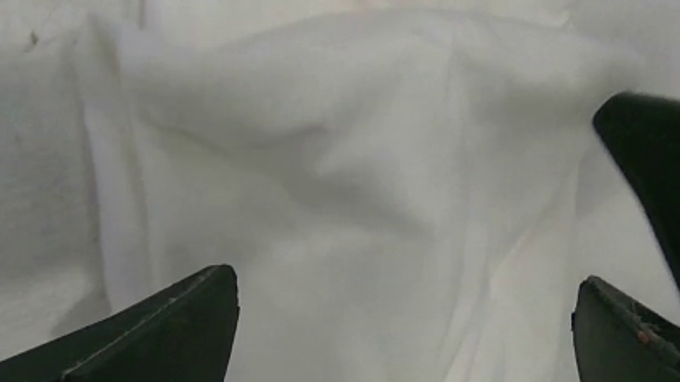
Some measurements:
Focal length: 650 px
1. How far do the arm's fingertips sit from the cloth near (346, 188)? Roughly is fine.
approx. 64 mm
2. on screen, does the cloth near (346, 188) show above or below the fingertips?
above
